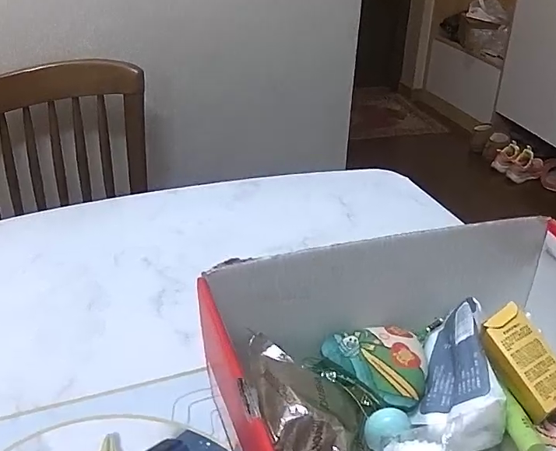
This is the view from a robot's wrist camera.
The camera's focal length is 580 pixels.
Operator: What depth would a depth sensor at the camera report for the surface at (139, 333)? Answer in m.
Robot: Around 0.475 meters
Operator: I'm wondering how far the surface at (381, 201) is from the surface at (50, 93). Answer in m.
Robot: Around 0.770 meters
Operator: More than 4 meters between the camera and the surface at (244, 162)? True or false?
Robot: False
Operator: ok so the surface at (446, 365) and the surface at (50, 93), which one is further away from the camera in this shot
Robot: The surface at (50, 93)
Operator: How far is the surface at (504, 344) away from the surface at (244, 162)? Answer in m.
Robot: Around 1.176 meters
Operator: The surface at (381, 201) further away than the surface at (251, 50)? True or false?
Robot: False
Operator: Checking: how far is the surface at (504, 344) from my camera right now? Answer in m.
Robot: Around 0.352 meters
